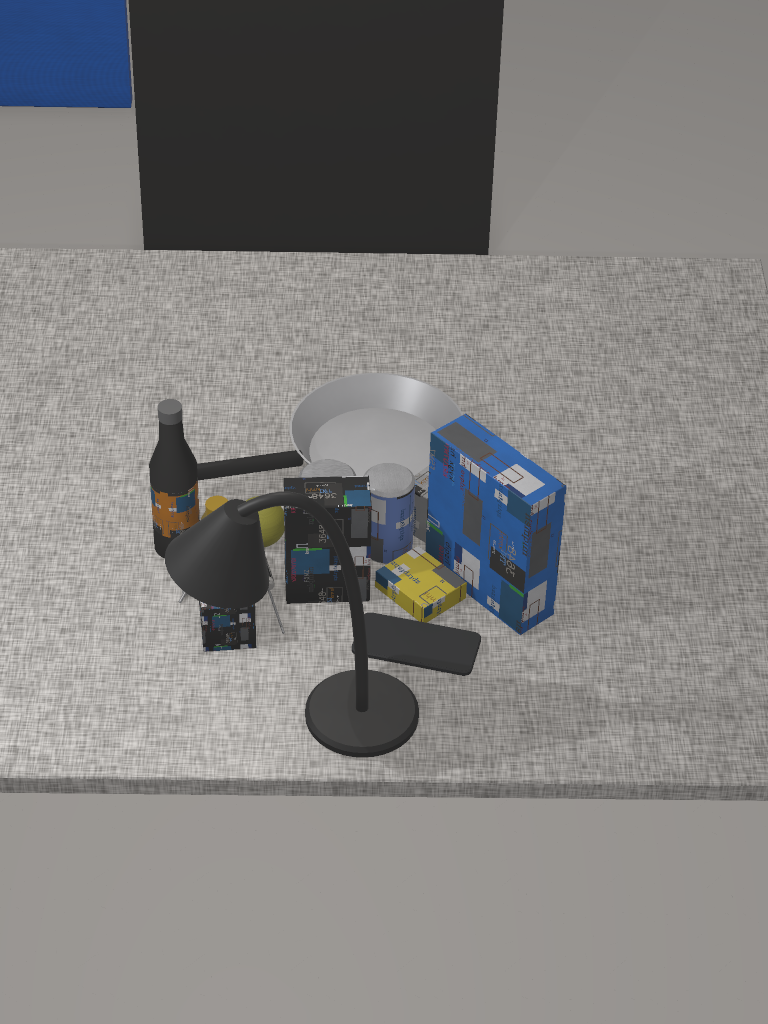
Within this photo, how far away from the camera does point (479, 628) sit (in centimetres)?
277.7

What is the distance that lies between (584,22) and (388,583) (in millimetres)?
2717

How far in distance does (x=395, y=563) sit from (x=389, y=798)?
0.68 metres

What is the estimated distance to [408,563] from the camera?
9.253 ft

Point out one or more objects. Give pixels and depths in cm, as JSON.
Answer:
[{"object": "bottle", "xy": [172, 479], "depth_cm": 276.5}, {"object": "pan", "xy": [356, 426], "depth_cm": 306.1}]

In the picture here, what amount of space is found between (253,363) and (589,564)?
610 mm

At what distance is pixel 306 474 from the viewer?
2.82 m

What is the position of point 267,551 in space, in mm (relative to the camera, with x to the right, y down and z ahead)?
(-151, 51, 2874)

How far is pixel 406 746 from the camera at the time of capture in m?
2.63

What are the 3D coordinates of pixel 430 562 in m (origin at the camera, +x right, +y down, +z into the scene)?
(0.059, 0.064, 2.823)

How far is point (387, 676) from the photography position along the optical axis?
2.69m

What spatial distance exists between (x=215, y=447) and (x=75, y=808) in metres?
0.68

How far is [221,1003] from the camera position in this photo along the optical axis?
310.6 cm

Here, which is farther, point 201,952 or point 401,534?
point 201,952

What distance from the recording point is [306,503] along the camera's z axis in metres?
2.42

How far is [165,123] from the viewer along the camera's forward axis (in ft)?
13.90

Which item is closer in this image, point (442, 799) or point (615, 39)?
point (442, 799)

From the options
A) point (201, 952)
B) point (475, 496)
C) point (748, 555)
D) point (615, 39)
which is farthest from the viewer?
point (615, 39)
